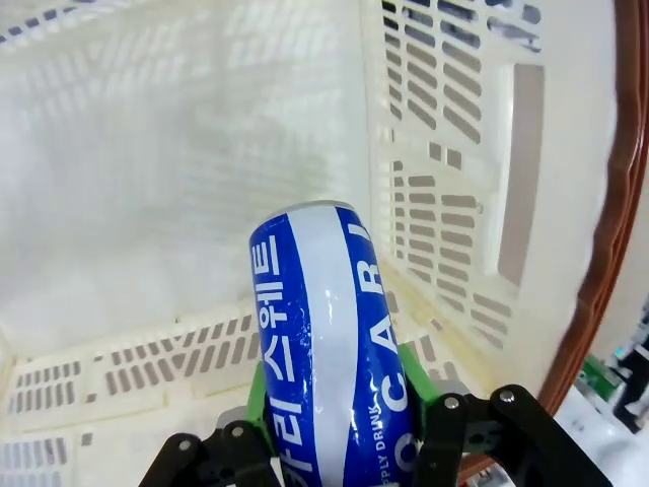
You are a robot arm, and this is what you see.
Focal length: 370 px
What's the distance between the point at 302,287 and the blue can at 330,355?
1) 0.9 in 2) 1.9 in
1)
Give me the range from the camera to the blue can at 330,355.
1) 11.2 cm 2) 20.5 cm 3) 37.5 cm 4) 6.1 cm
1)
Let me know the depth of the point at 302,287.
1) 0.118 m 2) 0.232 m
1)
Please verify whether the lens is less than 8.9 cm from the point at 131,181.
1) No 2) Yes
1)
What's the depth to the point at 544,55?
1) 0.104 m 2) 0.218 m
1)
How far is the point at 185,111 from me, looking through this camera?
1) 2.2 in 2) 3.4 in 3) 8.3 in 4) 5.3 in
3)
